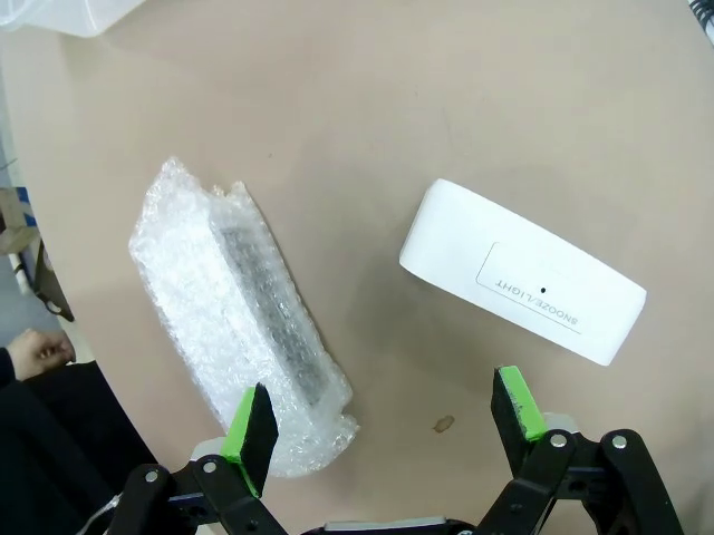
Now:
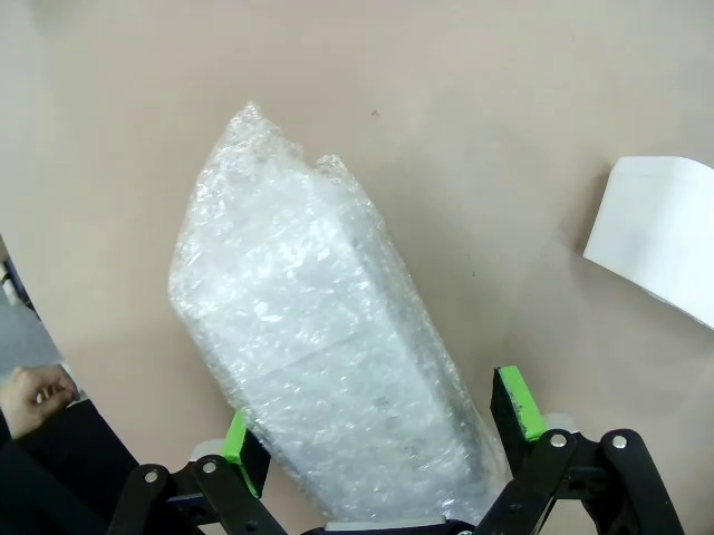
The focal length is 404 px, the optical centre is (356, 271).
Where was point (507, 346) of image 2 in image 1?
[353, 318]
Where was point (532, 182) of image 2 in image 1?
[371, 205]
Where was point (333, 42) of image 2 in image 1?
[250, 112]
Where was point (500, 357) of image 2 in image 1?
[348, 326]
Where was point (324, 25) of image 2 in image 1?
[246, 99]
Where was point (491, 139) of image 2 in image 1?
[343, 176]
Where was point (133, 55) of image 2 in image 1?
[133, 109]
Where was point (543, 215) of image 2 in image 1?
[379, 228]
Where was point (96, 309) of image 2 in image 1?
[97, 274]
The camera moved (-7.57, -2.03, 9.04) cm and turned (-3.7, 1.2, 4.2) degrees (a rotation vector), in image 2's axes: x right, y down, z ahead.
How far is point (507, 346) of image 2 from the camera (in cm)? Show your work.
In image 1: (353, 318)
Lens distortion: too large to triangulate
Depth by eye: about 17.7 cm
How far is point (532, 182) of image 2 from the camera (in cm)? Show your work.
In image 1: (371, 205)
Lens distortion: too large to triangulate
Depth by eye: about 16.1 cm
